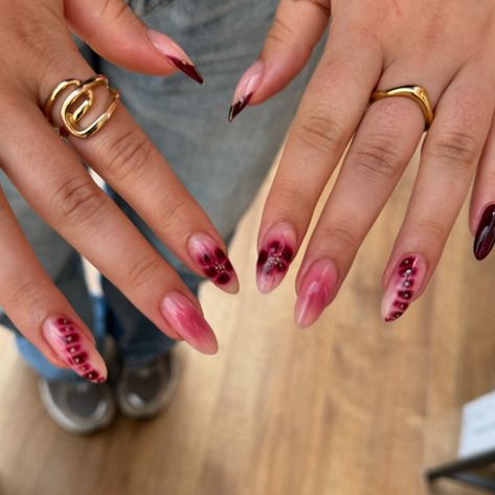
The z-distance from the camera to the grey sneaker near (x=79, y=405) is 1.181 meters.
